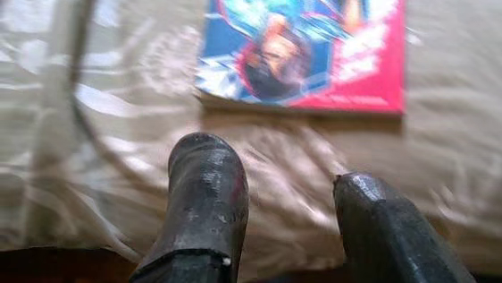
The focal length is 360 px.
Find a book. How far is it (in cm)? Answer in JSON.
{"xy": [308, 32], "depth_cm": 27.5}
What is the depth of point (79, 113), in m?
0.279
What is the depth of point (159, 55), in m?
0.284
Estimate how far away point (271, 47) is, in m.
0.274
